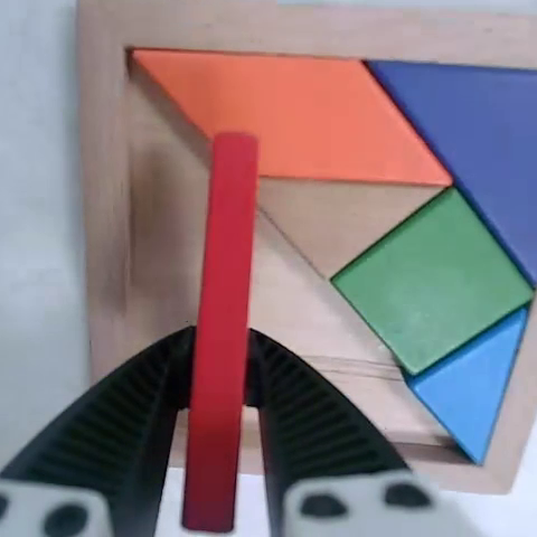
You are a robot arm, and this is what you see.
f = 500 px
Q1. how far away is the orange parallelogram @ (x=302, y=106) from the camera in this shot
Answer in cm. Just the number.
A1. 10.9

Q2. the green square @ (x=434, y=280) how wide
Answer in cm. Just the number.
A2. 3.5

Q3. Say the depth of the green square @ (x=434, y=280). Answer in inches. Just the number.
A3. 4.7

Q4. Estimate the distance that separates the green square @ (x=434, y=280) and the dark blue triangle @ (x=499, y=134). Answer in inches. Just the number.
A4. 1.4

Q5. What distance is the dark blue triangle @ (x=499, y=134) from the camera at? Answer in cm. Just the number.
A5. 10.9

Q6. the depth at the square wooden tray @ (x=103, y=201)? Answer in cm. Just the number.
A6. 12.5

